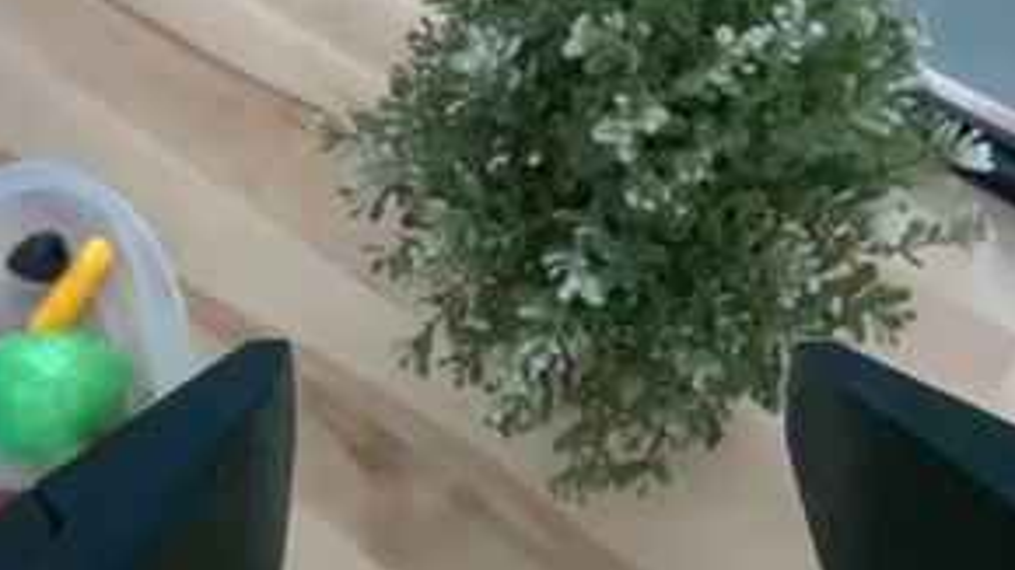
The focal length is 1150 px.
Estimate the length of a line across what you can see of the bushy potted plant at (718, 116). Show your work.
True span ≈ 17.7 cm
Edge pixels: (379, 273), (922, 23)
Apparent span = √((922 − 379)² + (273 − 23)²) = 598 px
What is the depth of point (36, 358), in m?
0.442
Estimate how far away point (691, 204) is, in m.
0.293
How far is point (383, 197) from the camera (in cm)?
35.3
